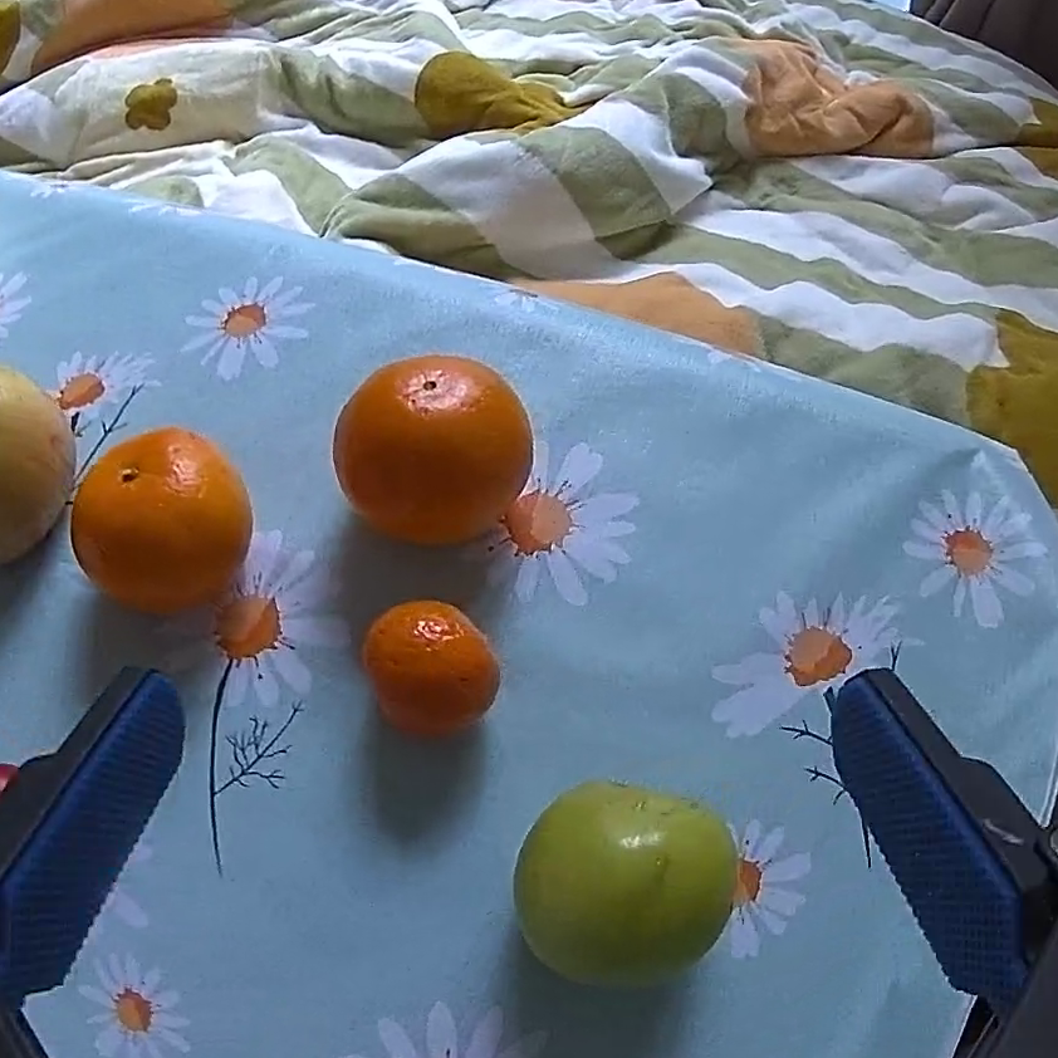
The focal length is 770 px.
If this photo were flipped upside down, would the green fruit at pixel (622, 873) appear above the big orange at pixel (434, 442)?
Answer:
yes
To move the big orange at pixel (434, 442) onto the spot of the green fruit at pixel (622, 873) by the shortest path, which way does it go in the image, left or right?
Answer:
right
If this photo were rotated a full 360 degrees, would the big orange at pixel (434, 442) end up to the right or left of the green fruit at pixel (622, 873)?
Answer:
left
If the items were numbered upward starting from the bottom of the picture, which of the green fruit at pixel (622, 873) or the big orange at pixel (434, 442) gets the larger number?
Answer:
the big orange
